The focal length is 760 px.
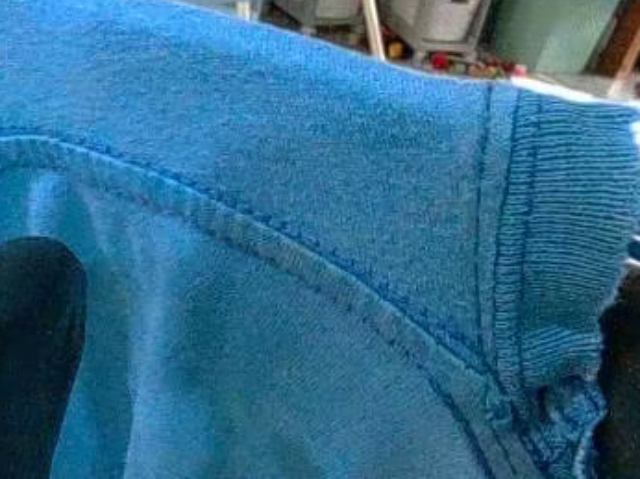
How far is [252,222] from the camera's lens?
91mm

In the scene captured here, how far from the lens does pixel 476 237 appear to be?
7.7 centimetres

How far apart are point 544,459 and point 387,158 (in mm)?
37

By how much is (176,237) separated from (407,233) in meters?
0.032

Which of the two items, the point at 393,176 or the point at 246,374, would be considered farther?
the point at 246,374

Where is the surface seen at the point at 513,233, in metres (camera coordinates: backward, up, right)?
(-0.075, 0.000, 0.019)

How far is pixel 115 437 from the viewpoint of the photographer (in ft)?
0.386

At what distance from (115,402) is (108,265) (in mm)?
24

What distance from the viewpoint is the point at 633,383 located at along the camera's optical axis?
84 mm

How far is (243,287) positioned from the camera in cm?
9.5

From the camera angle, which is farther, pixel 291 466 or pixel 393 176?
pixel 291 466

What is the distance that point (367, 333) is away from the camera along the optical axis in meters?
0.088

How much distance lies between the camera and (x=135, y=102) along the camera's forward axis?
0.094m

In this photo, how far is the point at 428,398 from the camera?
0.086 metres

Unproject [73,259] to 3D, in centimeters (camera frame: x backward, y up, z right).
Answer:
(-9.9, -0.3, -3.3)

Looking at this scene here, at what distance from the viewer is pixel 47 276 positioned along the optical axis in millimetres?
92

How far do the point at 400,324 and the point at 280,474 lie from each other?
0.036 meters

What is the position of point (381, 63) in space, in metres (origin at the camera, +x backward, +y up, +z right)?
(-0.080, 0.019, 0.006)

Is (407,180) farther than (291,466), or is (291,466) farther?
(291,466)

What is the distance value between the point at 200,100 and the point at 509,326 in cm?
4.4

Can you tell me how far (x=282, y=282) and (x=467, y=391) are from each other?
0.083 ft
